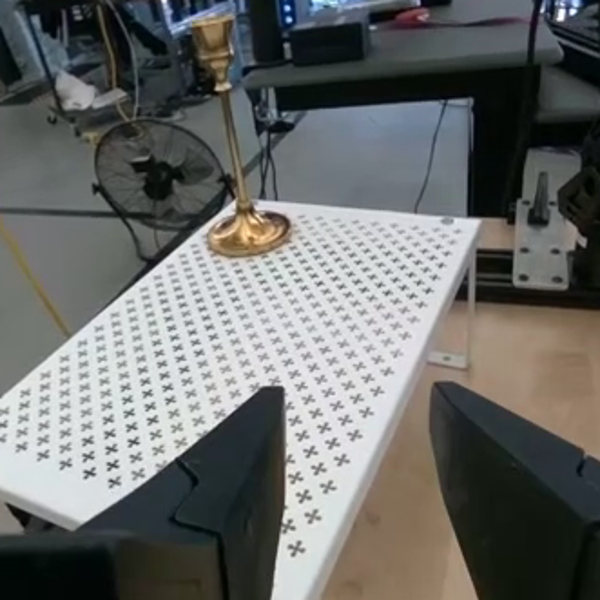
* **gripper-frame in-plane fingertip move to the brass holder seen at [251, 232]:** Left 5 cm, down 5 cm
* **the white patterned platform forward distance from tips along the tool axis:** 24 cm
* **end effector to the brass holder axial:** 34 cm
